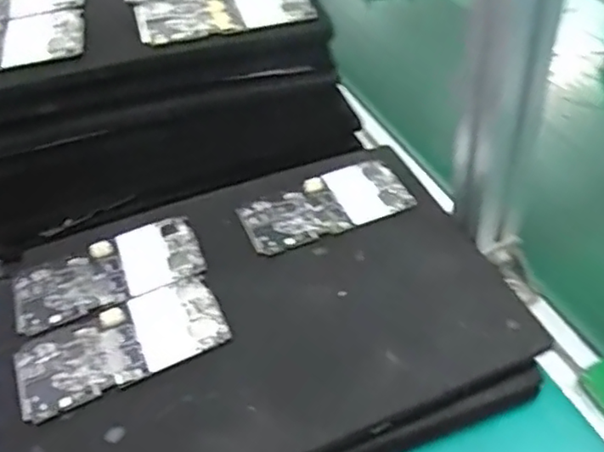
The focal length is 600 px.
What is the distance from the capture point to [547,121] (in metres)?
0.633

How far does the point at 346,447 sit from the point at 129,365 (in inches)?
5.88

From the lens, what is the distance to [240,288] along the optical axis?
43.1 centimetres

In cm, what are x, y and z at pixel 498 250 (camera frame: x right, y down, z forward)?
(15.5, 2.0, 46.1)

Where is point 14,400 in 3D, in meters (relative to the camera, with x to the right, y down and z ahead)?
(-0.181, 0.112, 0.395)

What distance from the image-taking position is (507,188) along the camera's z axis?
1.382 feet

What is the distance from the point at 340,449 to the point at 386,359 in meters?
0.063

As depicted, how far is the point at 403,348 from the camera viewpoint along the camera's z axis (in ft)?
1.278

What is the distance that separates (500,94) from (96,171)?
340 millimetres

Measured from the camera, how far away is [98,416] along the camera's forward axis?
382 millimetres

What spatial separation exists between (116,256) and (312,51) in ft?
0.741

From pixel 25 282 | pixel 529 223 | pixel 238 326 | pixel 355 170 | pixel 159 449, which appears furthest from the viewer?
pixel 529 223

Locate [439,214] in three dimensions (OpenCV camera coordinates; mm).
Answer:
(112, -8, 477)

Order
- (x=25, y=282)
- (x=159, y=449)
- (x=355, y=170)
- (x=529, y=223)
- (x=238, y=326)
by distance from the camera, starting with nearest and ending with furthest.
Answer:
(x=159, y=449) → (x=238, y=326) → (x=25, y=282) → (x=355, y=170) → (x=529, y=223)

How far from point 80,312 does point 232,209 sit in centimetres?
13.9

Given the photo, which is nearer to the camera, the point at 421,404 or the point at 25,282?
the point at 421,404

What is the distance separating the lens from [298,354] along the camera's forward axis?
1.264 ft

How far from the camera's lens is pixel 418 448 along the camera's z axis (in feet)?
1.283

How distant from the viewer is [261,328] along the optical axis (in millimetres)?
404

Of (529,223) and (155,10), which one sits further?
(529,223)

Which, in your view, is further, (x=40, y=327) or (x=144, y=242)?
(x=144, y=242)

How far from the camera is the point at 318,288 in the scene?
1.400 feet

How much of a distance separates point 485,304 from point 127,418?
0.246 meters
